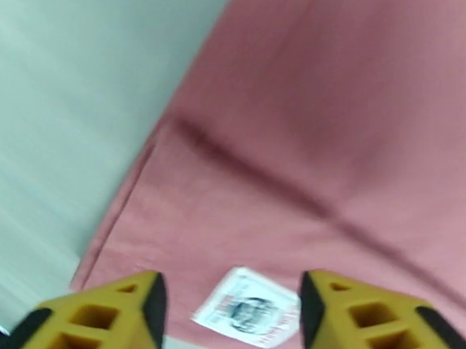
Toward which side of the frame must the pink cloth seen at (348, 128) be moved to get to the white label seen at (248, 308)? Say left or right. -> left
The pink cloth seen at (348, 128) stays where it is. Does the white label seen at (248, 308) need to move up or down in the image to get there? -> up
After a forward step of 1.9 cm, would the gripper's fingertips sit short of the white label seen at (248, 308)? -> yes
